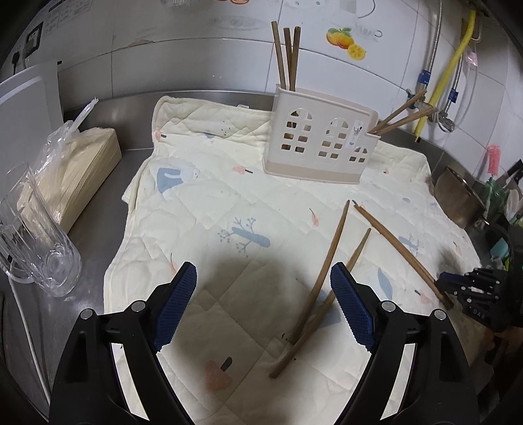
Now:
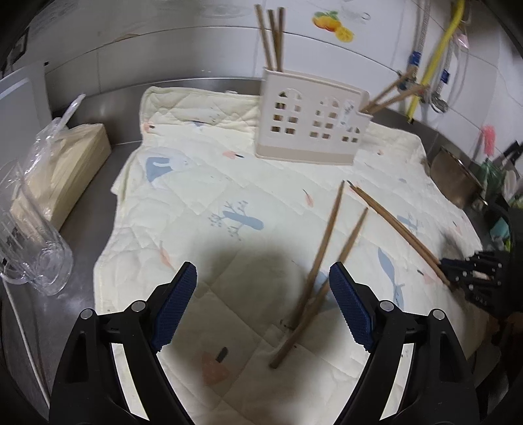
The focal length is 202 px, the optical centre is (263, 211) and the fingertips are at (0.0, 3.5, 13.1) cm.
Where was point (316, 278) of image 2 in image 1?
[317, 296]
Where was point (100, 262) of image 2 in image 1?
[110, 270]
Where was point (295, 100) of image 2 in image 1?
[306, 120]
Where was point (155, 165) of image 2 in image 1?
[166, 176]
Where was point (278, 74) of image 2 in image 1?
[291, 93]
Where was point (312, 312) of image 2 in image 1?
[312, 328]
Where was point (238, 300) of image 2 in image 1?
[243, 314]
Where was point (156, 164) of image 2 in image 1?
[167, 175]
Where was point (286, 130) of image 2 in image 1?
[296, 149]
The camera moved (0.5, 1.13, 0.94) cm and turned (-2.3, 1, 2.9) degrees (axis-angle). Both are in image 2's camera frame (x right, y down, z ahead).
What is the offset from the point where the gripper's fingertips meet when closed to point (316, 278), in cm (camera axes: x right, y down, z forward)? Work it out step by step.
Match in image 1: (317, 296)
Lens distortion: small
Without the rotation = (317, 296) rotated by (2.3, -1, -2.9) degrees = (316, 284)
Disparity in y = 284 - 278 = 6 px, too small to triangulate
Estimated depth ≈ 18.2 cm
Right of the camera ≈ 5.1 cm
Down from the camera ≈ 6.4 cm
Offset = (right, down, depth) - fingertips = (5.1, 6.4, 18.2) - (0.0, 3.5, 13.1) = (5.1, 2.9, 5.1) cm
If I closed now, would that point be between the fingertips? no
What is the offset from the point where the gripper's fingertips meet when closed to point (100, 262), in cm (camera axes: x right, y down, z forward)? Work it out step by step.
Match in image 1: (110, 270)
Lens distortion: too large to triangulate
Estimated depth ≈ 14.4 cm
Right of the camera ≈ -16.0 cm
Down from the camera ≈ 5.0 cm
Offset = (right, down, depth) - fingertips = (-16.0, 5.0, 14.4) - (0.0, 3.5, 13.1) = (-16.0, 1.5, 1.3) cm
If I closed now, would that point be between the fingertips? no
